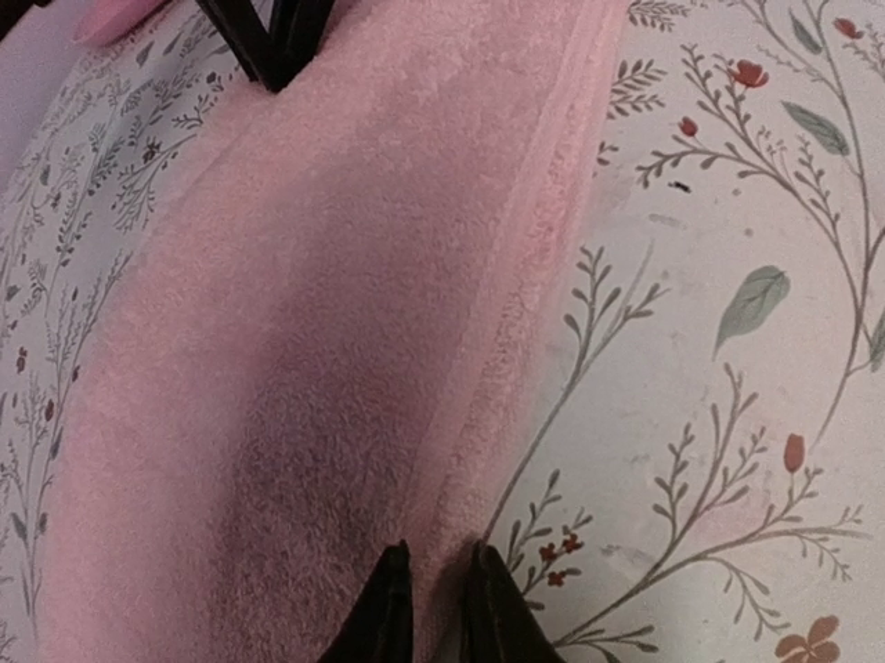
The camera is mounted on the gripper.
Q: lateral/vertical alignment correction for the pink towel seen at (306, 386)
Use a full sentence.
A: In the plane normal to the approach direction, the tool must move to align with the pink towel seen at (306, 386) by 3.4 centimetres left and 2.3 centimetres up.
